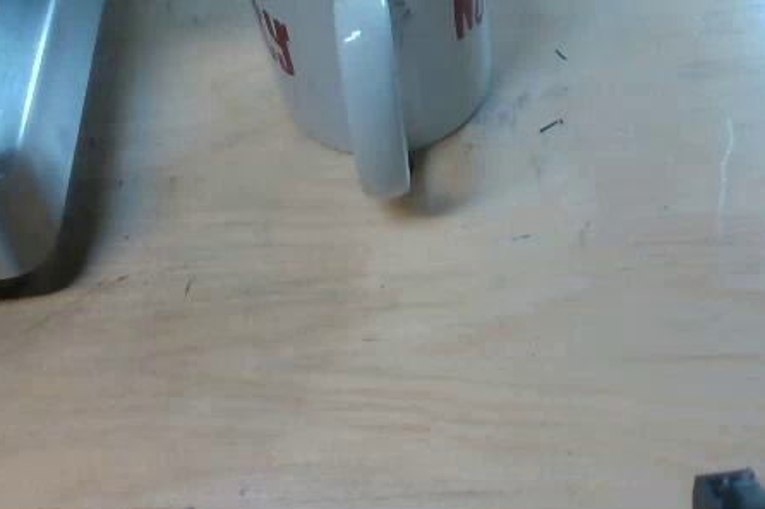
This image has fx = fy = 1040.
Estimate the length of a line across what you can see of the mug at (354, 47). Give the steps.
Physical size ≈ 7.7 cm
Edges: (270, 54), (489, 38)
Apparent size = √((489 − 270)² + (54 − 38)²) = 220 px
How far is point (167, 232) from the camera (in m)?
0.371
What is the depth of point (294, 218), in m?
0.367
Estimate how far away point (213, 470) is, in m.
0.315
